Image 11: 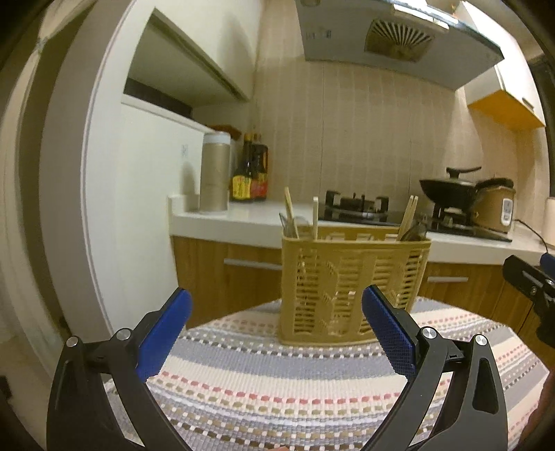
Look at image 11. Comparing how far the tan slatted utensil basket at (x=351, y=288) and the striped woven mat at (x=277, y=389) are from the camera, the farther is the tan slatted utensil basket.
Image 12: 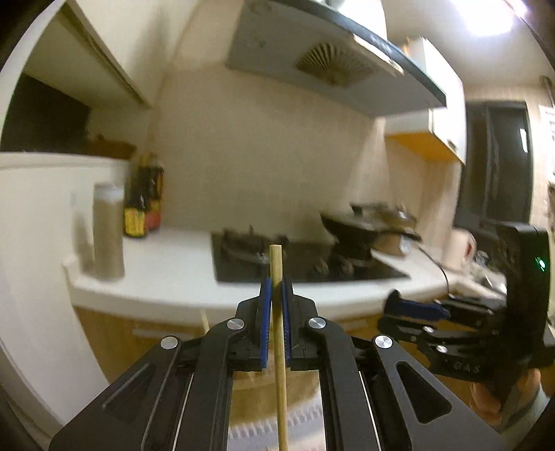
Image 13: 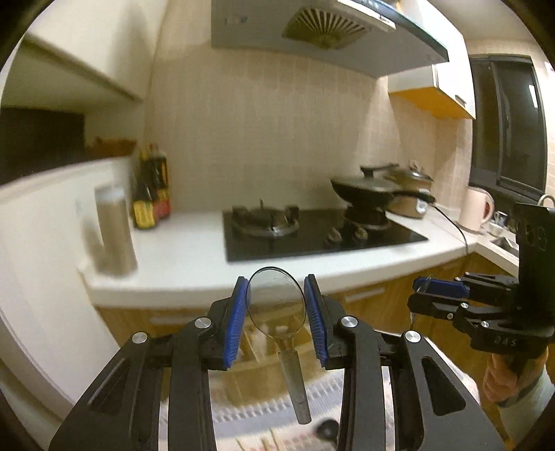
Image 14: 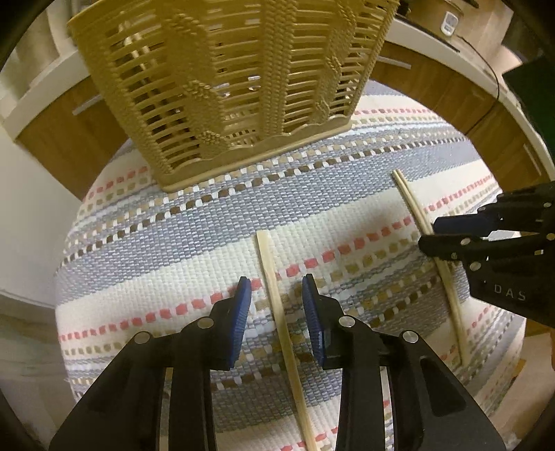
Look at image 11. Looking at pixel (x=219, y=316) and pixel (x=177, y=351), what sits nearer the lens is pixel (x=177, y=351).
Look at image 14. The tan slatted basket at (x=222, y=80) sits three inches from the camera.
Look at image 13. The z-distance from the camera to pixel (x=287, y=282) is five inches.
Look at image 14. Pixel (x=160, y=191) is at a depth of six inches.
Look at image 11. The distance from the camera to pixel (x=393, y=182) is thirty-five inches.
